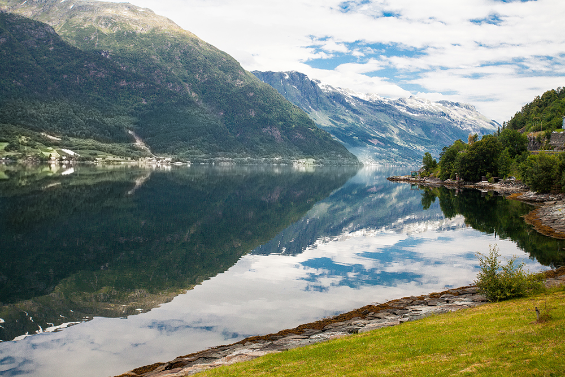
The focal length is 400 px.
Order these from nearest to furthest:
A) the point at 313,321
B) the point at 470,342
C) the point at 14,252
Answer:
the point at 470,342, the point at 313,321, the point at 14,252

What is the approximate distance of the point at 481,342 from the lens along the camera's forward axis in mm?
16125

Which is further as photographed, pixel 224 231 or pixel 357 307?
pixel 224 231

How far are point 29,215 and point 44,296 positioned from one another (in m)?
33.5

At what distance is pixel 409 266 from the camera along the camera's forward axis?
4066cm

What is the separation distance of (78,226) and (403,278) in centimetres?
4047

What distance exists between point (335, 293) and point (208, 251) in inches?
685

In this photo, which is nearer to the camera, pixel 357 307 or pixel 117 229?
pixel 357 307

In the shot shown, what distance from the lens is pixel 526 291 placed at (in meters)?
26.2

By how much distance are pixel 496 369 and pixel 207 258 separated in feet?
105

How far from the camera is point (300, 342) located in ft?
69.8

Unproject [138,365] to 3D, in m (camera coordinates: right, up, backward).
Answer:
(-7.11, -8.74, -19.83)

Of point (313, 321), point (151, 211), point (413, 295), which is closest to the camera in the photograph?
point (313, 321)

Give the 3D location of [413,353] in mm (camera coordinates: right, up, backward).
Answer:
(5242, -6584, -16062)

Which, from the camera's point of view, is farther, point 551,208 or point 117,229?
point 551,208

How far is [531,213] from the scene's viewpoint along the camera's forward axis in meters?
74.6

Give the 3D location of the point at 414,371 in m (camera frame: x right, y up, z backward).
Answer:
(4.58, -6.31, -13.91)

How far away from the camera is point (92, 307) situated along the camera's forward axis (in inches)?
1063

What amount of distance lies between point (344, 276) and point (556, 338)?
22.4 m

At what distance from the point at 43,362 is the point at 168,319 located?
7429 mm

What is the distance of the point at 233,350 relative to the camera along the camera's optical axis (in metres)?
21.0

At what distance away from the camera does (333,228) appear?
63.4 meters

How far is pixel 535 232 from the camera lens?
56656 millimetres
